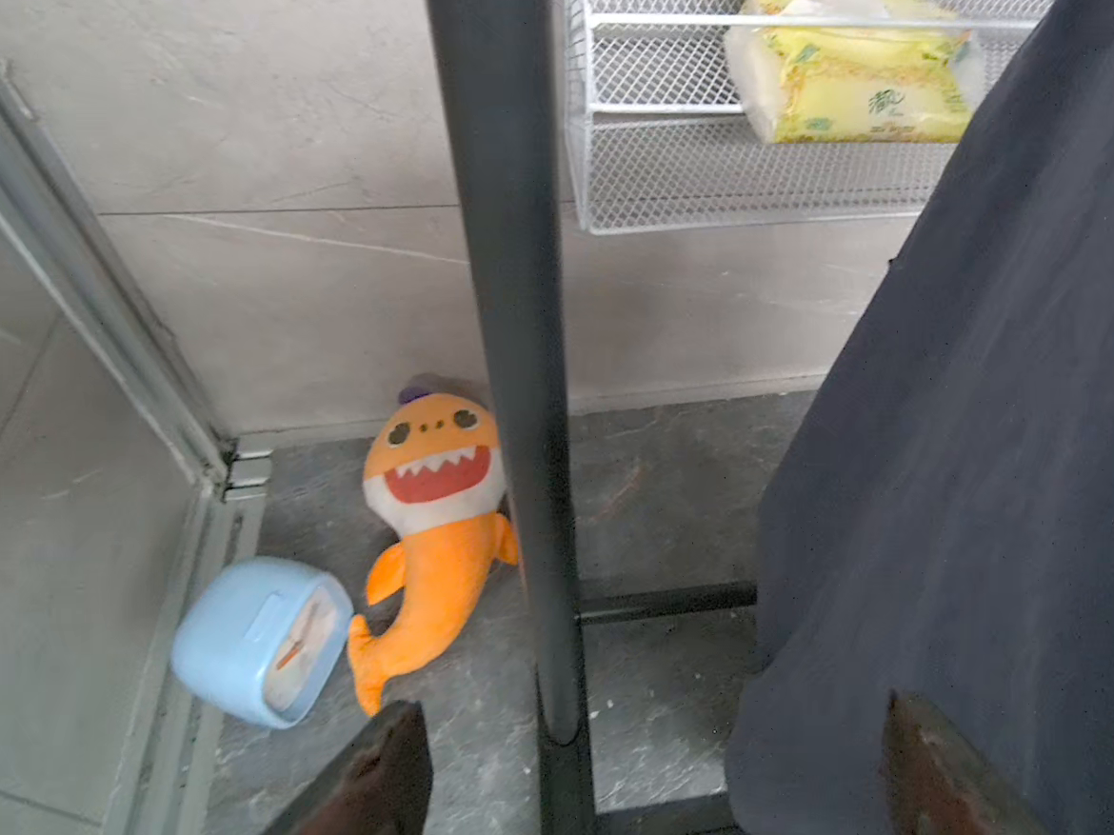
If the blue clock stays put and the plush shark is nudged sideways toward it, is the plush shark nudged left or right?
left

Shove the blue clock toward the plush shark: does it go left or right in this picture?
right

